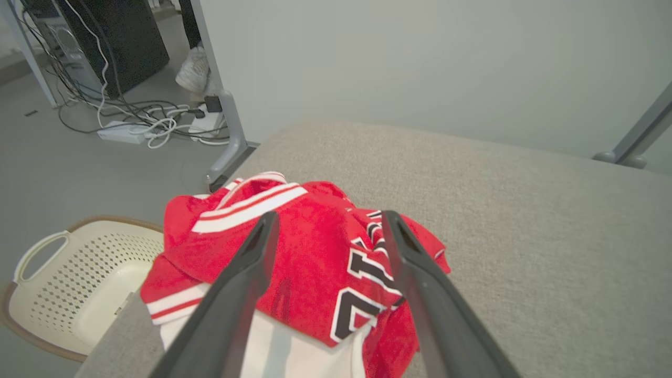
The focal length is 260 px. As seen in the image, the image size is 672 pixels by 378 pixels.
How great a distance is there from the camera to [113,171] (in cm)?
85.9

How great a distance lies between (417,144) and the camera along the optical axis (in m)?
0.338

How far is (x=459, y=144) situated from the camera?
34.4 centimetres

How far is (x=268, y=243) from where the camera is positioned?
0.088m

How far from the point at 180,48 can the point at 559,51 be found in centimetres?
215.1

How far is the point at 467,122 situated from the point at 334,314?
0.604 m

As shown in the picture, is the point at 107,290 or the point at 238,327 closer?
the point at 238,327

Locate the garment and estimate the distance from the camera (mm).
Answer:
[315,247], 148 mm

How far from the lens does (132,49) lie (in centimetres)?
125.6

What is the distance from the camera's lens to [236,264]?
0.252ft

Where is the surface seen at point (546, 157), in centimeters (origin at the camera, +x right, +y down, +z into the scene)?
(27.1, -5.8, 32.3)

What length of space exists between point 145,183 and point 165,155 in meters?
0.150

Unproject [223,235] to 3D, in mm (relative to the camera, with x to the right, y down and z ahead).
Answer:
(-74, 22, 170)

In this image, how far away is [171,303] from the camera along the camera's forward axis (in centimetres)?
16.5

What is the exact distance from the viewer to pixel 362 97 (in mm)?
622

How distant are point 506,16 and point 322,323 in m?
0.591

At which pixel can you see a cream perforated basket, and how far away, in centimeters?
(79,283), 52.0 centimeters

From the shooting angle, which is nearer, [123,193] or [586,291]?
[586,291]
